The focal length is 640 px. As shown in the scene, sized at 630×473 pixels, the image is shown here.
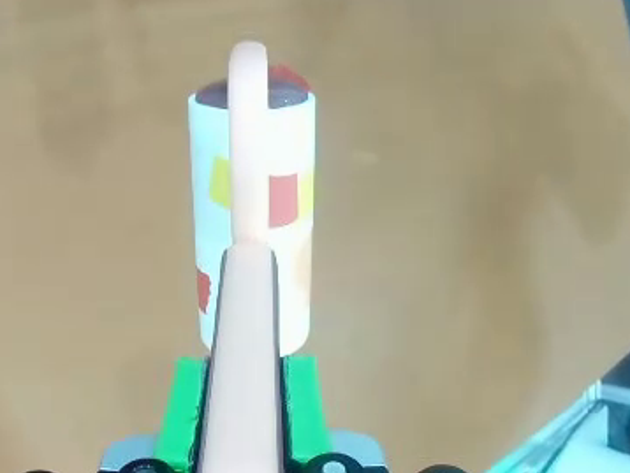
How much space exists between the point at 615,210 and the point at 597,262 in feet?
0.294

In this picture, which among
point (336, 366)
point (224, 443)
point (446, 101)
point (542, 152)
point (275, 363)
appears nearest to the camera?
point (224, 443)

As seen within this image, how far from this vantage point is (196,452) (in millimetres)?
120

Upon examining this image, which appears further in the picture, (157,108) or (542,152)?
(542,152)

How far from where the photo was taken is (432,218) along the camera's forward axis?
0.623 metres

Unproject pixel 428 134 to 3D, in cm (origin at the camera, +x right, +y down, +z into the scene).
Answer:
(11.3, -10.0, 61.9)

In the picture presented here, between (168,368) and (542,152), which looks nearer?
(168,368)

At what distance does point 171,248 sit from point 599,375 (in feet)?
2.193

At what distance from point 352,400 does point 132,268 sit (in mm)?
243

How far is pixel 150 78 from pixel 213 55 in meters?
0.058

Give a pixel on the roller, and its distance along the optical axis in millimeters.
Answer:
(254, 208), 187 millimeters

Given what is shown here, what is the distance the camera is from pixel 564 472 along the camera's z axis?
35.83 inches

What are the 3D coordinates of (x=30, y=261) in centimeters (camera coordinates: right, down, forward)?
(-19.1, 1.7, 40.0)

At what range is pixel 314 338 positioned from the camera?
0.541 meters

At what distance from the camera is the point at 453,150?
641 mm

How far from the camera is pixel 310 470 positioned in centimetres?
11.0

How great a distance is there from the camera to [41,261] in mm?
404

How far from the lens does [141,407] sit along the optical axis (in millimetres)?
450
